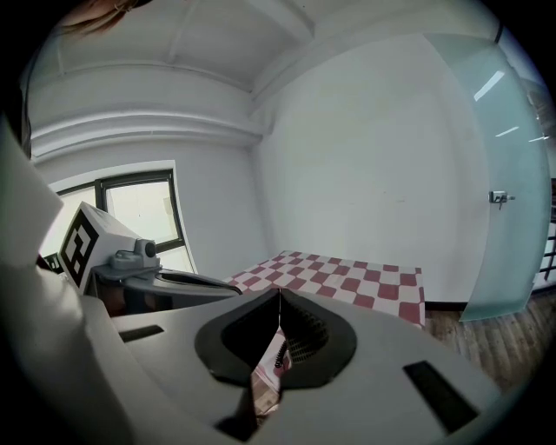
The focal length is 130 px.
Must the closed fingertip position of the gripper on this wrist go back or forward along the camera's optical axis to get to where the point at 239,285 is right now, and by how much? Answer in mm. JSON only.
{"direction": "forward", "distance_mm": 479}

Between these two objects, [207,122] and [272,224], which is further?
[272,224]

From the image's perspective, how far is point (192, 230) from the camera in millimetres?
1241

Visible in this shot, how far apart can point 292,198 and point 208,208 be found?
3.145 ft

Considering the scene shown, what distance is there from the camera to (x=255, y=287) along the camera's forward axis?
555 mm

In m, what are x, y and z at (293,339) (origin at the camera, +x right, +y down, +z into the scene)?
(0.011, 0.088, 0.080)

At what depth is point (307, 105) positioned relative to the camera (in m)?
1.056

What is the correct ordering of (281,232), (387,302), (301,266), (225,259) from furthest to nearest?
1. (281,232)
2. (225,259)
3. (301,266)
4. (387,302)

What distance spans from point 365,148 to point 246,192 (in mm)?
1453

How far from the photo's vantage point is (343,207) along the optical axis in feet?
3.620

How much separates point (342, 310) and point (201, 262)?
61.33 inches

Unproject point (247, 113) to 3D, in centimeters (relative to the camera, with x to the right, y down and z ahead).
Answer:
(-48.0, -165.2, 162.6)

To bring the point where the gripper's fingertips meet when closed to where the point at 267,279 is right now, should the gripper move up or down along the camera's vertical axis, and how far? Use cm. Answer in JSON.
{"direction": "down", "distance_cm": 22.3}

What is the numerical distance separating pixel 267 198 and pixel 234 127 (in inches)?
37.47

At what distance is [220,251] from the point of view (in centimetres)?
145.2

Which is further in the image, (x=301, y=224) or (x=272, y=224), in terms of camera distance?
(x=272, y=224)

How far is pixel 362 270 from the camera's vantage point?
507 millimetres

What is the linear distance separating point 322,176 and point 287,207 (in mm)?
546

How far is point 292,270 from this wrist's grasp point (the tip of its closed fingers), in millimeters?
581

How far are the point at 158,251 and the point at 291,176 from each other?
1753 mm

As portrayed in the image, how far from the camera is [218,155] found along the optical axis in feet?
4.751

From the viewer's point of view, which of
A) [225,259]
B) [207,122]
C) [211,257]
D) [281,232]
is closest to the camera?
[207,122]

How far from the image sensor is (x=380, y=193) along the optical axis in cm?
87.5

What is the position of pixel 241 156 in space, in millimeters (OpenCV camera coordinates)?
(-528, -930, 1685)

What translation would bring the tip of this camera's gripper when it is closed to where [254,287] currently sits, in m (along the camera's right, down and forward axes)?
(-0.101, 0.240, 0.449)

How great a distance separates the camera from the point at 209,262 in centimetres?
135.3

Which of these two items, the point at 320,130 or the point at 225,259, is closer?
the point at 320,130
